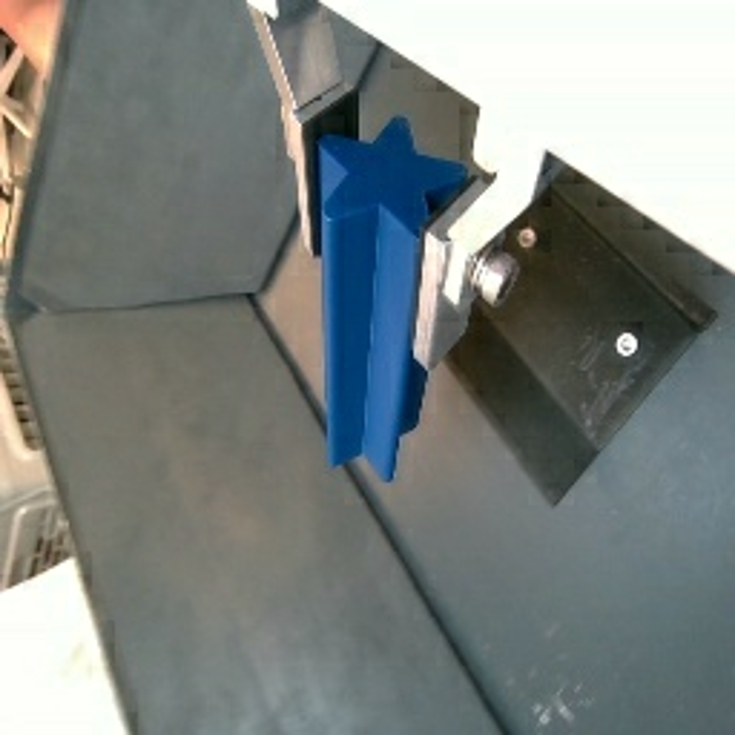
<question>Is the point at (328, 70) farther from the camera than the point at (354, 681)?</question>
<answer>Nope</answer>
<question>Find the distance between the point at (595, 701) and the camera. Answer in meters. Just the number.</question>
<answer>0.275</answer>
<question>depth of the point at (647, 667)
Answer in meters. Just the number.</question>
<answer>0.259</answer>
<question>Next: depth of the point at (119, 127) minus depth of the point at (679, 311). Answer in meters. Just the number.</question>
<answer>0.137</answer>
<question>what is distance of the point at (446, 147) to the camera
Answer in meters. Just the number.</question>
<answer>0.325</answer>
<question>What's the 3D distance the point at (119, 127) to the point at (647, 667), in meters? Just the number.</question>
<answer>0.484</answer>
